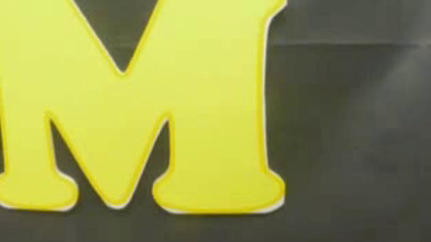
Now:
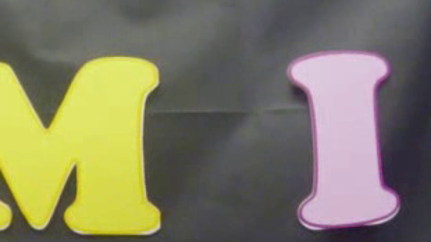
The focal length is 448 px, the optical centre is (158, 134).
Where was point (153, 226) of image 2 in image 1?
[274, 201]
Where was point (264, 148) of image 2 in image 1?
[426, 95]
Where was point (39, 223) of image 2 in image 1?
[117, 200]
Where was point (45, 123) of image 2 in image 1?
[119, 61]
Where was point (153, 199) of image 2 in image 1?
[275, 165]
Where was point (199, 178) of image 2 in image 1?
[338, 136]
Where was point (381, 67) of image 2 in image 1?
out of view
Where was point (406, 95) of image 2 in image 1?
out of view
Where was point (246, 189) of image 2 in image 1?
[399, 152]
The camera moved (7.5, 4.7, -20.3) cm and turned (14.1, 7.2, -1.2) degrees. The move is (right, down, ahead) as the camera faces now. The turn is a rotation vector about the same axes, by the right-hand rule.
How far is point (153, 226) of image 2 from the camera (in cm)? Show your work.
Same point in image 1: (274, 201)
Lens distortion: too large to triangulate
Estimated depth ≈ 64.6 cm
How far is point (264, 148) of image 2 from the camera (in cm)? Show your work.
Same point in image 1: (426, 95)
Lens distortion: too large to triangulate
Estimated depth ≈ 64.1 cm
